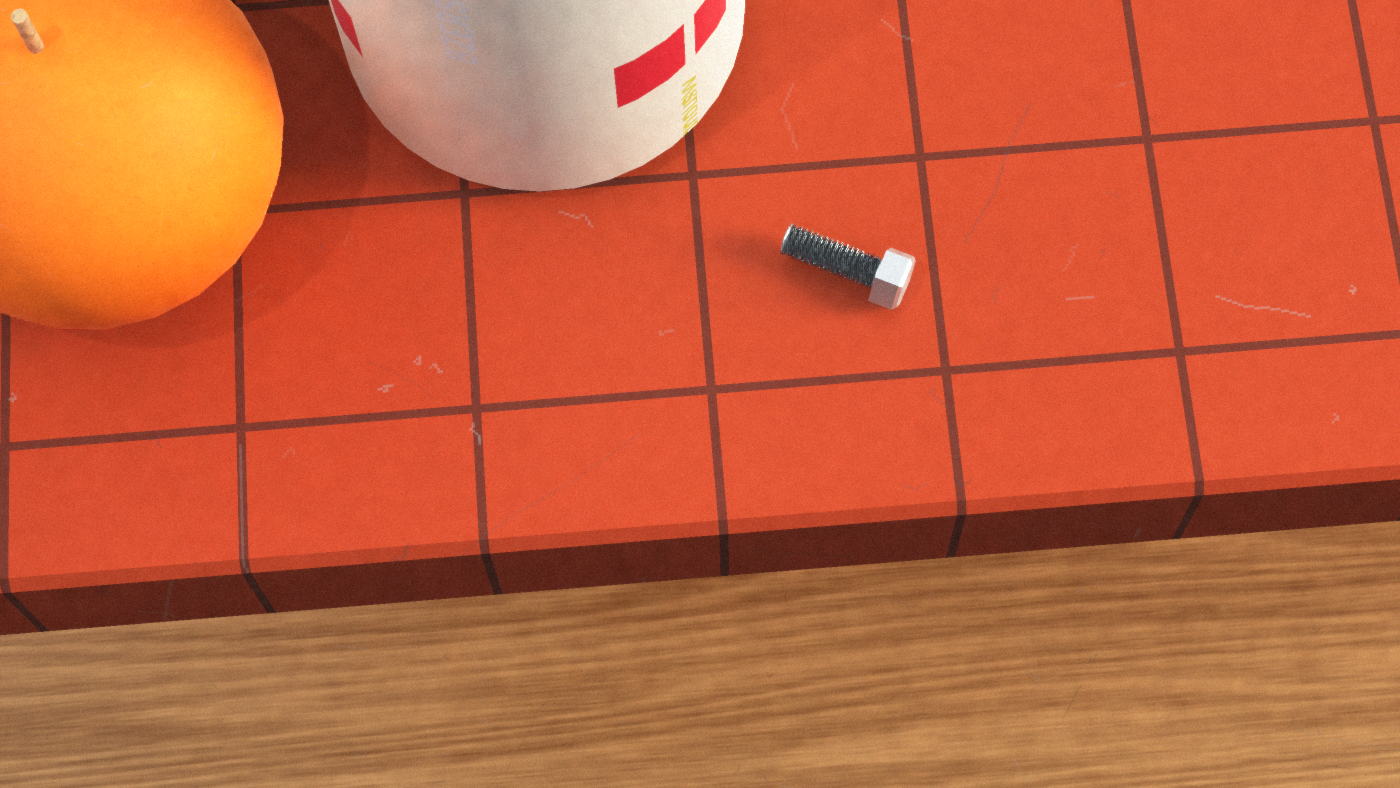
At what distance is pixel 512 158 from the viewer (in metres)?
0.448

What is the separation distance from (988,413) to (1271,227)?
6.2cm

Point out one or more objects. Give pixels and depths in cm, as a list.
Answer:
- bolt (853,264): 45.3 cm

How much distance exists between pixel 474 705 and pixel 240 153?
66.6cm

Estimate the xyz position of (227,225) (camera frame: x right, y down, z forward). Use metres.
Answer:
(-0.077, -0.027, 0.427)

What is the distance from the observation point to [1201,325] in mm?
456

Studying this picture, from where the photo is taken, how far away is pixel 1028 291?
1.505 ft

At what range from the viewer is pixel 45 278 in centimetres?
41.7

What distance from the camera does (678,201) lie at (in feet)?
1.527

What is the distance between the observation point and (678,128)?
1.504ft

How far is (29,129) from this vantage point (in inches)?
16.01

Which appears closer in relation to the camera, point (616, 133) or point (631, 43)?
point (631, 43)

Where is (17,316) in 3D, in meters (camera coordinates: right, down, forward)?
(-0.112, -0.013, 0.432)

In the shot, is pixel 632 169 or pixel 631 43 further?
pixel 632 169

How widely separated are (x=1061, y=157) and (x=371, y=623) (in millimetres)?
659

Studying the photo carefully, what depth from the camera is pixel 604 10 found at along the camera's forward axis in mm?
404

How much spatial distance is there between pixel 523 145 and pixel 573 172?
1.4 cm

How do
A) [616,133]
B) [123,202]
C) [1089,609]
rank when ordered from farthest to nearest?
[1089,609]
[616,133]
[123,202]
